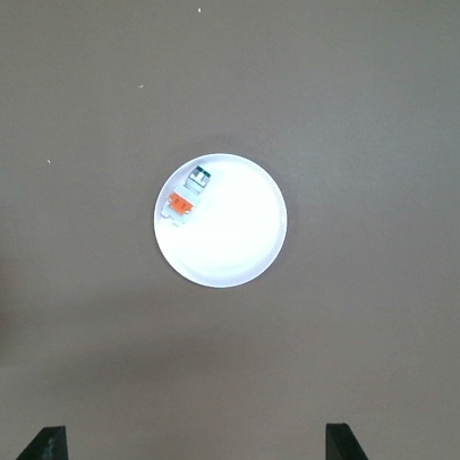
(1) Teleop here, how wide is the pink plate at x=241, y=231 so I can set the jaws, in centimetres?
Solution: 18.5 cm
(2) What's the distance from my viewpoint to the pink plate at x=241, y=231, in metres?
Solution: 0.625 m
